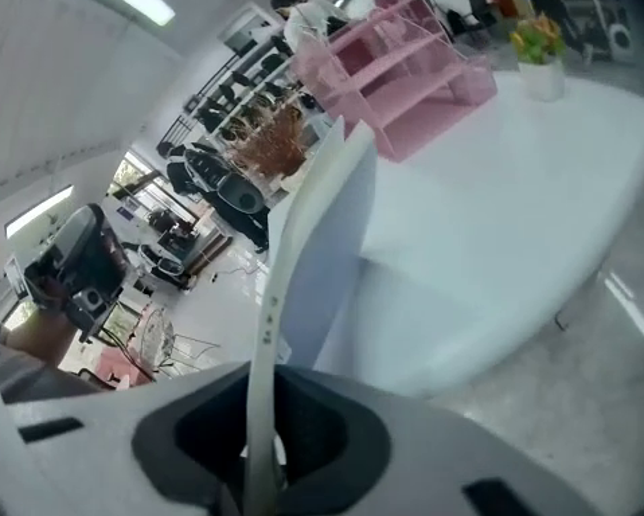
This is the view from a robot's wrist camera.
What's the depth to the spot at (268, 132), in millimetres?
415
Which has the larger depth value, the spot at (94, 222) or the spot at (127, 125)?
spot at (127, 125)
How far back from the lens is the spot at (179, 167), in millimetres?
1530
the spot at (373, 117) further from lens than the spot at (100, 176)
Reply YES or NO.
NO.
How far away from the viewer does the spot at (283, 109) sit, in millimetres?
406
What's the as-the-crow-flies distance from the spot at (100, 176) to the spot at (373, 117), in millimetres?
4657
How far is the spot at (283, 109) away from the spot at (127, 125), in millimetres?
4124
